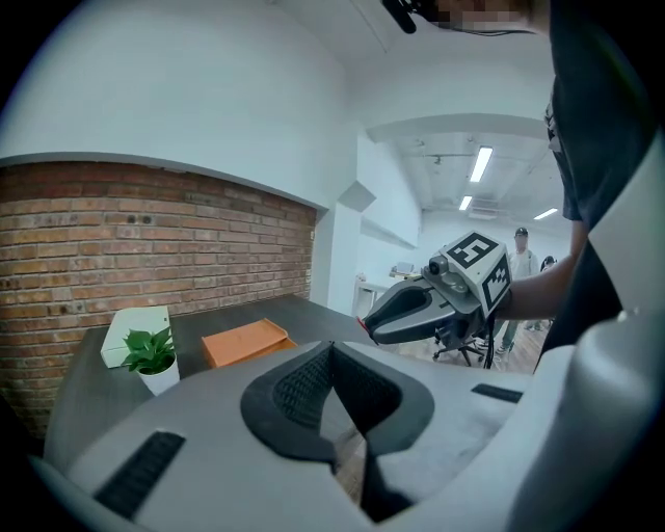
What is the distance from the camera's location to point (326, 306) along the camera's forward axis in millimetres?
1256

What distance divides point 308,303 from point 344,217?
0.745 m

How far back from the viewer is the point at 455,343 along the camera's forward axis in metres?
0.178

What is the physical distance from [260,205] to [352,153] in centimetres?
77.7

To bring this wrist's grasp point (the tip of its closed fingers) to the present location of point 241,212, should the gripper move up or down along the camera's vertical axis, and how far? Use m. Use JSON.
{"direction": "up", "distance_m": 0.352}

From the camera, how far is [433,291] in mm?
188

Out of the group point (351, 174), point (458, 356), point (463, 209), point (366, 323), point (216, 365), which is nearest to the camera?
point (366, 323)

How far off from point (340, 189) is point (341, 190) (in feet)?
0.048

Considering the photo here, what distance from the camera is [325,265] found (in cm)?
124.1

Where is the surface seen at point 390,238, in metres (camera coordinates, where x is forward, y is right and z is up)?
(3.021, 1.151, 0.545)

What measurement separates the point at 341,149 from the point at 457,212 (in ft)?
17.427

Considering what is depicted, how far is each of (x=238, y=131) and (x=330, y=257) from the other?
987 millimetres

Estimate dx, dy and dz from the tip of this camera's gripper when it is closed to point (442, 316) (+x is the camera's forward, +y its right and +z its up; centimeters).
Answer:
(4.4, 11.7, -0.5)

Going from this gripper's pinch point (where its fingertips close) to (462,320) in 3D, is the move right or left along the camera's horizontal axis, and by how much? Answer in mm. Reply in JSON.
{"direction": "right", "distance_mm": 155}

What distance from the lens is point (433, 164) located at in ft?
8.930

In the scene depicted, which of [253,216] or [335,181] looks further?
[335,181]

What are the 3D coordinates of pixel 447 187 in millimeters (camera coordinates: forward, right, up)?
(3603, 3245, 2217)

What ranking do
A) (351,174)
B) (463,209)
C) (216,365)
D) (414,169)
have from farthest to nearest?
(463,209) → (414,169) → (351,174) → (216,365)

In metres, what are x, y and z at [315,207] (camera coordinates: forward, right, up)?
(1.158, -0.134, 0.448)

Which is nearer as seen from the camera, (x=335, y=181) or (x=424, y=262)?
(x=335, y=181)

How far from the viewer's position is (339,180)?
111.4 centimetres

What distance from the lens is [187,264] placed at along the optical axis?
23.46 inches

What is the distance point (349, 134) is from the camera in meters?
1.029

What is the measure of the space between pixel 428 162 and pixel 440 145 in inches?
23.62

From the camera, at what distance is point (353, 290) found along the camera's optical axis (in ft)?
5.058

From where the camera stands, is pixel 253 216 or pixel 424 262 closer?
pixel 253 216

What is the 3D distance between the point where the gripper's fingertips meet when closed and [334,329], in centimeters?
66.2
